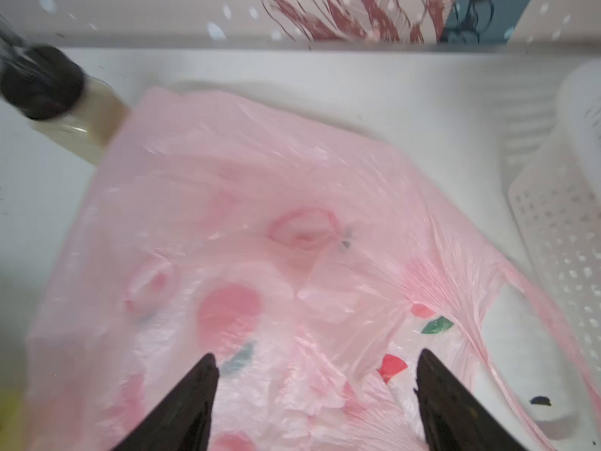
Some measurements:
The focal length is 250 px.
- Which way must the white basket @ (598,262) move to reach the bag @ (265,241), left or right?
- Left.
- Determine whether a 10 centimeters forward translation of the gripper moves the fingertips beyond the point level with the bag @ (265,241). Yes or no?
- No.
